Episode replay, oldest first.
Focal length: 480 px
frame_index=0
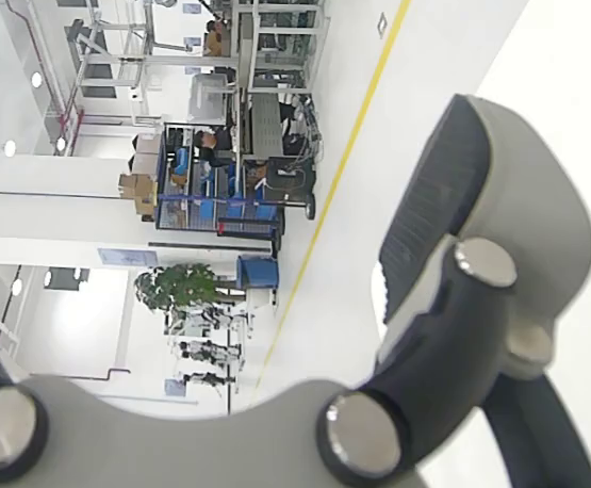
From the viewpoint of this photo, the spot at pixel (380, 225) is 2.93 meters away.
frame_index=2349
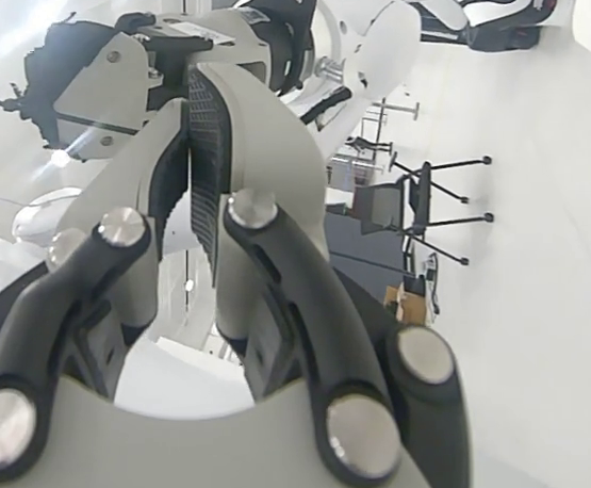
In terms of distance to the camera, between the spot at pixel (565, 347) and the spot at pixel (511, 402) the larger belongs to the spot at pixel (511, 402).
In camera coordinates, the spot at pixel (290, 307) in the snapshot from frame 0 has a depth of 5.43 meters.
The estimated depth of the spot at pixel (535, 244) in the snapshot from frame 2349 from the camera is 2.70 meters.
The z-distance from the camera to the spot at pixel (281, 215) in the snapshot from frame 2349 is 0.09 meters.
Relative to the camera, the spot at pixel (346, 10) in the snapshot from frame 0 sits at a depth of 3.30 meters.
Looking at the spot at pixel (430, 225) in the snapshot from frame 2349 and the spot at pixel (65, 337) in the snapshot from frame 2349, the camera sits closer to the spot at pixel (65, 337) in the snapshot from frame 2349.
